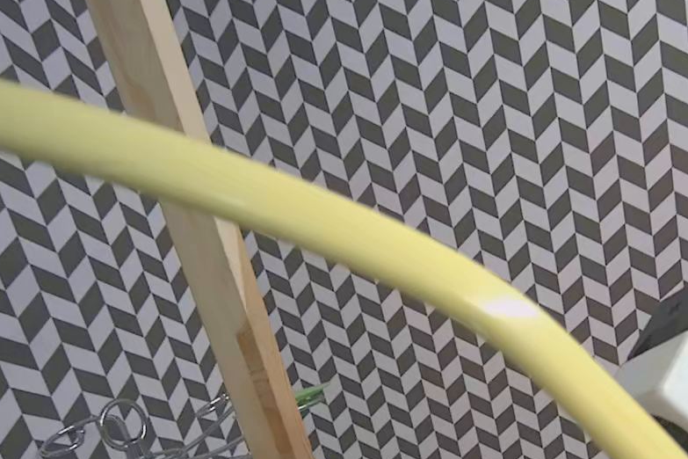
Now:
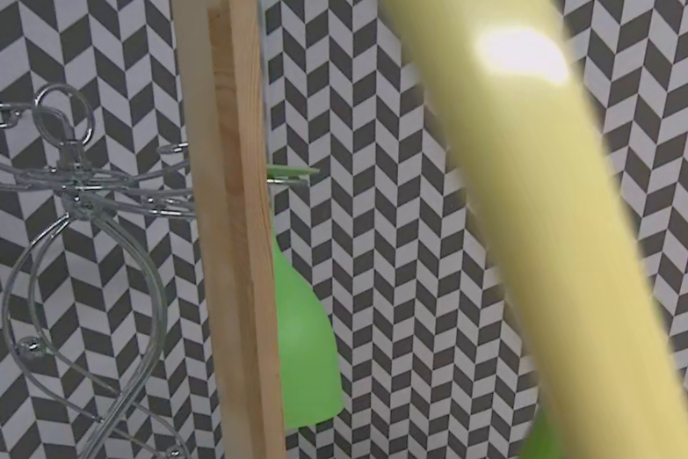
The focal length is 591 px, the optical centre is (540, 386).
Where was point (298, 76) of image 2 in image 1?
[286, 300]
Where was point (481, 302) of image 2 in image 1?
[496, 430]
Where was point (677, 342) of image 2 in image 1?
hidden
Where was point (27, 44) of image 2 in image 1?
[75, 372]
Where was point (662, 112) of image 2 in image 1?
[595, 215]
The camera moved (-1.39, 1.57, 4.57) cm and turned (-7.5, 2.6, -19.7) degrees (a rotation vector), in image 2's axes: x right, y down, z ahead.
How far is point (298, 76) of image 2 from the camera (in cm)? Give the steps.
In image 1: (286, 300)
Lens distortion: small, but non-square pixels can throw off triangulation
Depth by eye ≈ 54.3 cm
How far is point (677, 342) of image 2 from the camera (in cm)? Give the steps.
In image 1: hidden, so can't triangulate
Depth by eye ≈ 58.2 cm
